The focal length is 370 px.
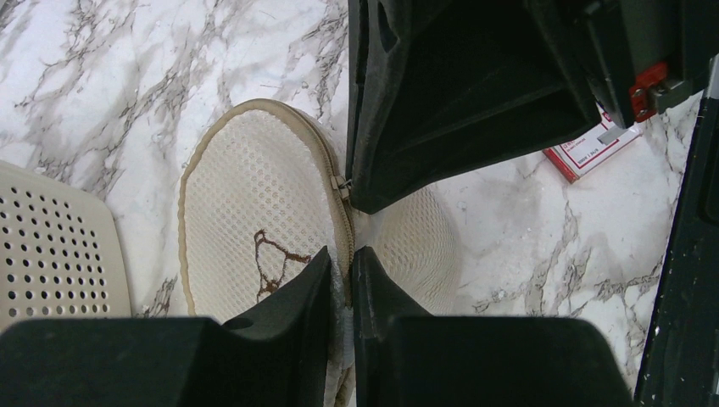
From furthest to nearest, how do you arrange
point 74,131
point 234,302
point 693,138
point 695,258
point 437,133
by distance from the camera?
point 74,131 > point 693,138 > point 695,258 > point 234,302 > point 437,133

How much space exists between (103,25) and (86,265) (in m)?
0.28

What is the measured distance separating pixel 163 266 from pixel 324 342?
26.8 cm

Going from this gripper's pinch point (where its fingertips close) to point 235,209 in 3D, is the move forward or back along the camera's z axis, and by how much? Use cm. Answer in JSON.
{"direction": "forward", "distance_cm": 2.7}

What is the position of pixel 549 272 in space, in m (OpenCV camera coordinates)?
(0.151, 0.052, 0.296)

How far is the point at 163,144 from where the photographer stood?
0.35 m

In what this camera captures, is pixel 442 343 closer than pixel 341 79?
Yes

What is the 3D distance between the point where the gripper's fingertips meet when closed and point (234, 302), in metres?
0.07

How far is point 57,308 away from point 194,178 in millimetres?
145

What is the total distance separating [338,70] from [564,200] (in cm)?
23.5

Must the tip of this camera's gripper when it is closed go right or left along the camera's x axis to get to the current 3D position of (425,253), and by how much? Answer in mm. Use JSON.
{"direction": "right", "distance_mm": 40}

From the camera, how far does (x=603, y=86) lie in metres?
0.08

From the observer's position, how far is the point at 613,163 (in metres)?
0.31

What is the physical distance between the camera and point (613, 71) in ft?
0.23

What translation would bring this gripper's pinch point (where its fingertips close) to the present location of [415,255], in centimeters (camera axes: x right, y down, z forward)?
(3.3, 0.5, 3.4)

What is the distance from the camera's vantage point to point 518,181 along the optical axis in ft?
1.03

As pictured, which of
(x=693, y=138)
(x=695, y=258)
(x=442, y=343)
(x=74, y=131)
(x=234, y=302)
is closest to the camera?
(x=442, y=343)

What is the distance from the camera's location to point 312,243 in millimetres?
146

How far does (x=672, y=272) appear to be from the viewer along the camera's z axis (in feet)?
0.94

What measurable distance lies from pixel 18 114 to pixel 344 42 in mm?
345

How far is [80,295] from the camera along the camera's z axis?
0.871ft

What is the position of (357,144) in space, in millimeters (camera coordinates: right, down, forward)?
(-2, -20, 114)

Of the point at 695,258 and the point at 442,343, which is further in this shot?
the point at 695,258

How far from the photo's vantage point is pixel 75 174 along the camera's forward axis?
0.35 m

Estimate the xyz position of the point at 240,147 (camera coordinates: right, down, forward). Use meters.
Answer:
(-0.056, -0.028, 0.169)

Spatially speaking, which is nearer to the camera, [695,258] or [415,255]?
[415,255]

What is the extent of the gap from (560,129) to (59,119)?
45.9 cm
